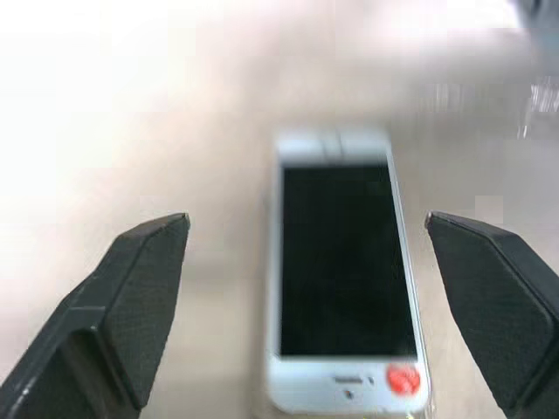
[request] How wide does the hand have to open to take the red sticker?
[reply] 11 mm.
